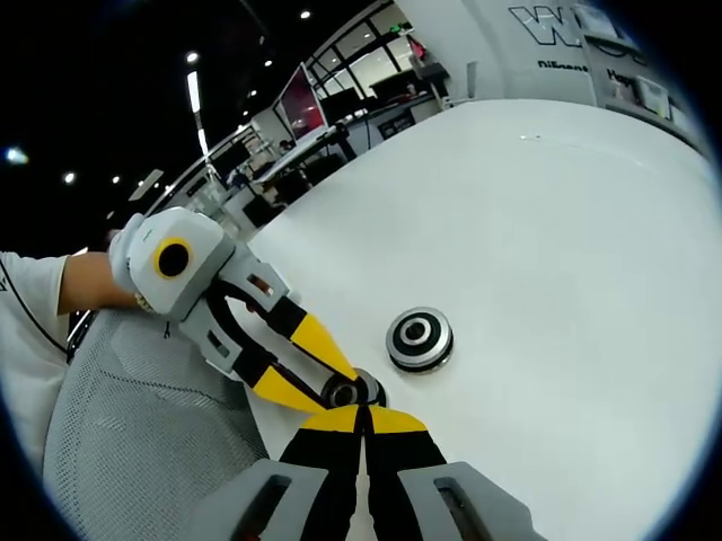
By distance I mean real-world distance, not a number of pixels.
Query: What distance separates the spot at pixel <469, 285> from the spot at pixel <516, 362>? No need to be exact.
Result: 0.07 m
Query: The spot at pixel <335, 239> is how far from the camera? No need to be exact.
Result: 0.32 m
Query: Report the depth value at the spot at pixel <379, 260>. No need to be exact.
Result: 0.24 m
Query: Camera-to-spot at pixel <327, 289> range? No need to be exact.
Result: 0.25 m
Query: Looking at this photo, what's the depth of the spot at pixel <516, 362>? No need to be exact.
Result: 0.12 m
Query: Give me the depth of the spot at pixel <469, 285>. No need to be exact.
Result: 0.17 m
